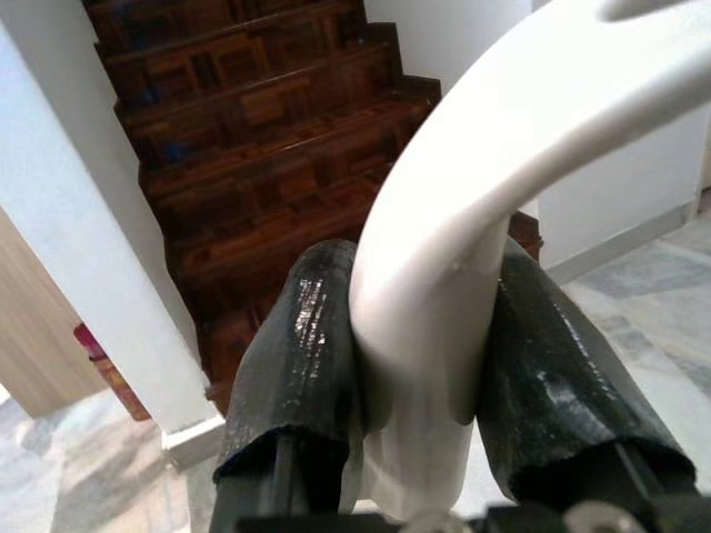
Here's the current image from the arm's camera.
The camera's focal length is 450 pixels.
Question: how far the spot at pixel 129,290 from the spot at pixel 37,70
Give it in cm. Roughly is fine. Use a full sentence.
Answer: In the real scene, the spot at pixel 129,290 and the spot at pixel 37,70 are separated by 39cm, point to point.

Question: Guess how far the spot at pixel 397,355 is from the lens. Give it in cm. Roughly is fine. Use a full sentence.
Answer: Relative to the camera, the spot at pixel 397,355 sits at a depth of 6cm.

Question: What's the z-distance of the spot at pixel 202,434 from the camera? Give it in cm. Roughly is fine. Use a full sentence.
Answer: From the lens, the spot at pixel 202,434 is about 105cm away.

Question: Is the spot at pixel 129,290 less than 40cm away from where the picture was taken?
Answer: No

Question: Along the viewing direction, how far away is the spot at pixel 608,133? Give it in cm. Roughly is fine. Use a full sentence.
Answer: The distance from the camera to the spot at pixel 608,133 is 7cm.

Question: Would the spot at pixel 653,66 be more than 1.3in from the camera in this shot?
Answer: Yes

